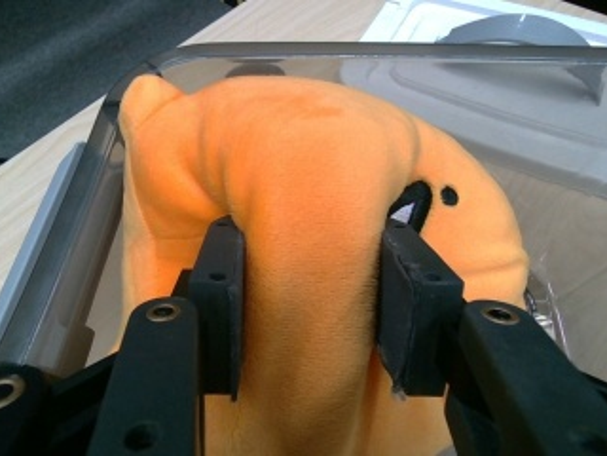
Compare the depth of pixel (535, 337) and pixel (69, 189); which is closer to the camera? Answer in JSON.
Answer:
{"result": "pixel (535, 337)"}
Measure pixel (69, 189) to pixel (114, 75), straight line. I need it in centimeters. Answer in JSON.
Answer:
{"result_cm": 138.4}
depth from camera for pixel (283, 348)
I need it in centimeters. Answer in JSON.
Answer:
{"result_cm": 8.8}
